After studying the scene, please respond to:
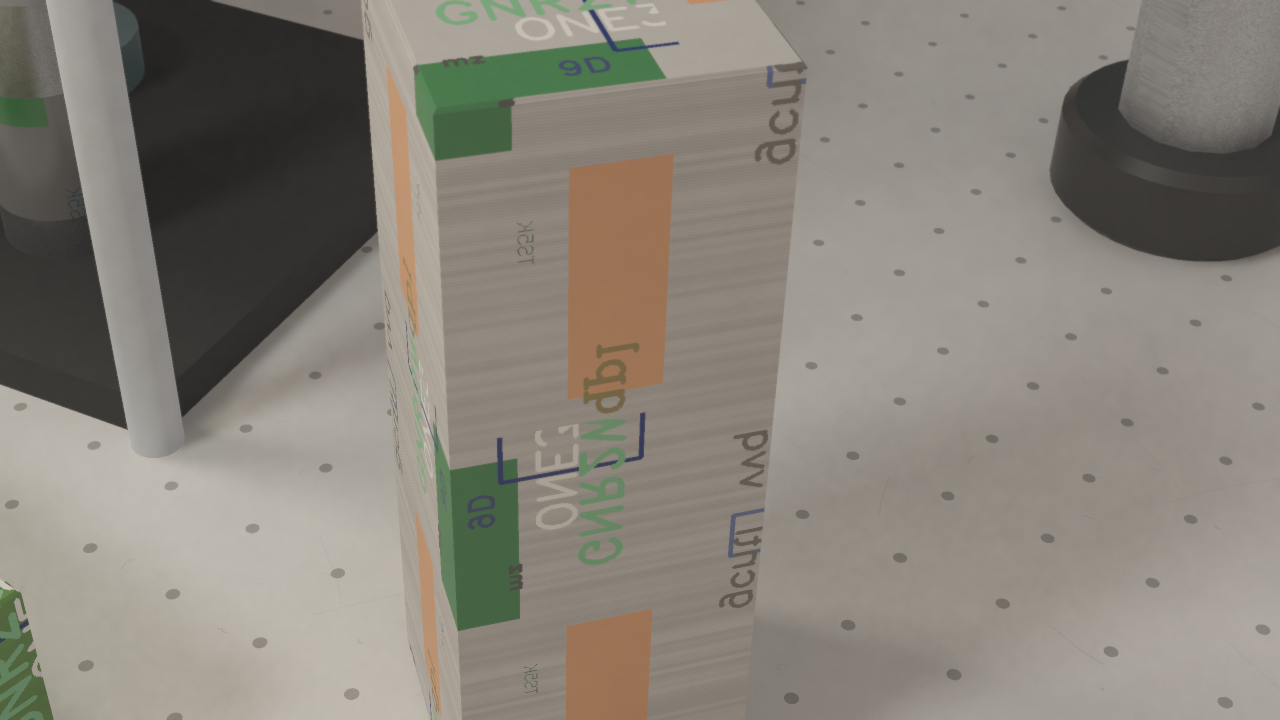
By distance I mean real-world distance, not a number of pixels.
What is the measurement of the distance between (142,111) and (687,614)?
1.188 ft

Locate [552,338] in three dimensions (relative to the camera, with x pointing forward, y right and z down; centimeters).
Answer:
(33.9, -1.6, -0.4)

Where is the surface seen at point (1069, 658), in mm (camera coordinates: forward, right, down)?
(484, 115, 80)

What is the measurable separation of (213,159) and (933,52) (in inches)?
11.82

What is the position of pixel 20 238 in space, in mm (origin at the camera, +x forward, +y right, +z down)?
(588, -202, -40)

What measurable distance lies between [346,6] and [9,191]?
8.92 inches

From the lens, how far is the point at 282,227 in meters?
0.608

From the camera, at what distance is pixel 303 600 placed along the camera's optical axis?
492 millimetres

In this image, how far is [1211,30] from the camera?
598 mm

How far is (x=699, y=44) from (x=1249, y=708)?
257 millimetres

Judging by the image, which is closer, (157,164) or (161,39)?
(157,164)

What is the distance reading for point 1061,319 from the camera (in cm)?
60.5

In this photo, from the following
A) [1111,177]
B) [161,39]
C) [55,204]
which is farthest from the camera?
[161,39]

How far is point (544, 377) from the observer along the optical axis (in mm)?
344

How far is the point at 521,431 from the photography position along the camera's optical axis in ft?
1.150

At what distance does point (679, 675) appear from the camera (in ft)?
1.342

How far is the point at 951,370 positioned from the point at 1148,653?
127 millimetres

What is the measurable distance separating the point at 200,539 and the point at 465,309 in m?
0.212

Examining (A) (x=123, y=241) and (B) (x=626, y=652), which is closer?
(B) (x=626, y=652)

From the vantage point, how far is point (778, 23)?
766mm

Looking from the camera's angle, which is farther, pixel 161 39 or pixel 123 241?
pixel 161 39

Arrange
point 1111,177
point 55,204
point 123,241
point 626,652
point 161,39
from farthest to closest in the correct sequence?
1. point 161,39
2. point 1111,177
3. point 55,204
4. point 123,241
5. point 626,652

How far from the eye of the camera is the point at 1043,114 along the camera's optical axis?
2.336 ft
